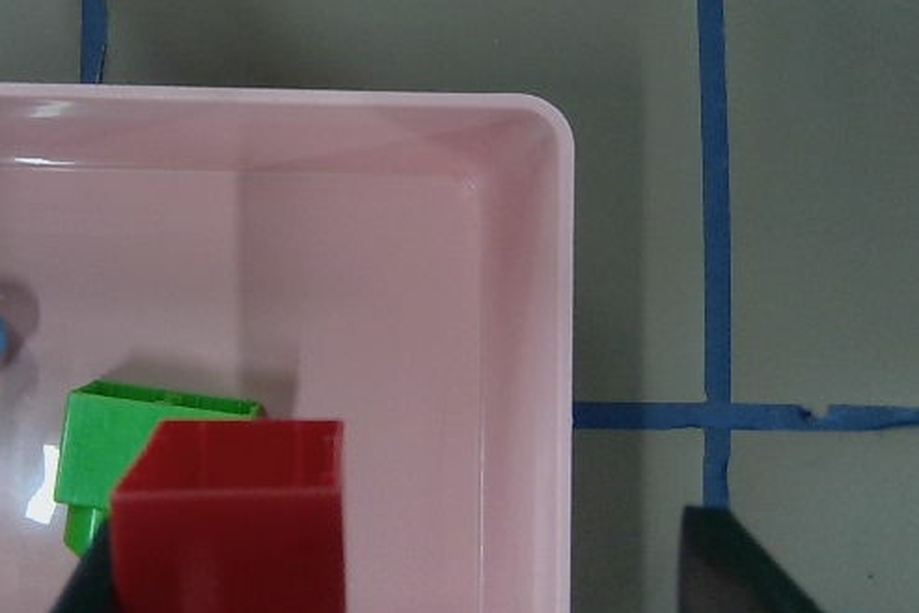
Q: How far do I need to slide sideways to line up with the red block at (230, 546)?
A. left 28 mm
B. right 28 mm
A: A
